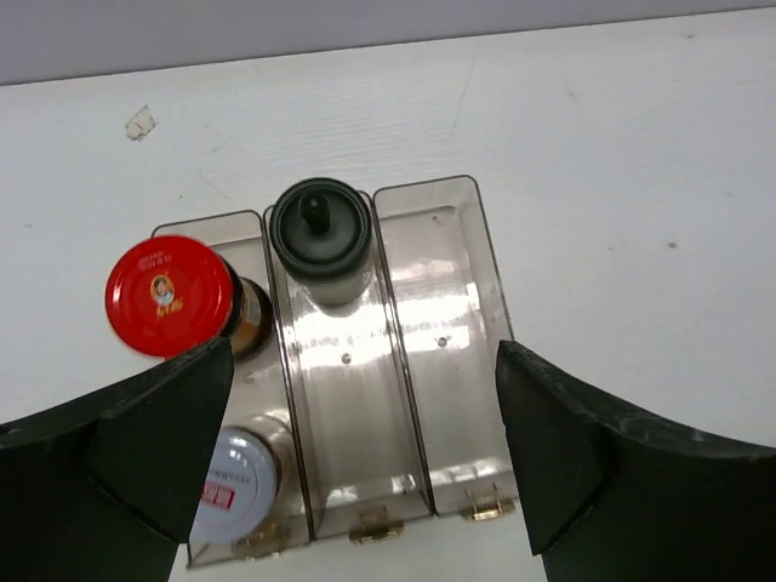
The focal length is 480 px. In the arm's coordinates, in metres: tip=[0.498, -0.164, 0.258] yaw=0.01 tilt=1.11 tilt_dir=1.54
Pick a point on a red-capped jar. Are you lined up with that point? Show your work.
Red-capped jar: pixel (173, 296)
Spot straight below the gripper: (350, 383)
Offset right in the image ≈ -0.095 m
Offset up in the image ≈ 0.037 m
Image right, in the arm's axes = (cos(yaw), sin(yaw)) = (cos(0.01), sin(0.01)) = (1.000, 0.010)
Image up, in the arm's axes = (-sin(yaw), cos(yaw)) = (-0.010, 1.000)
Move = offset right × image right + offset up × image up = -0.095 × (1.000, 0.010) + 0.037 × (-0.010, 1.000) = (-0.095, 0.036) m
Target = tip + move = (0.498, -0.164) + (-0.095, 0.036) = (0.403, -0.128) m
Length of the move = √((-0.095)² + 0.036²) = 0.102 m
Lined up (within 0.02 m)? 0.102 ≥ 0.02, so no
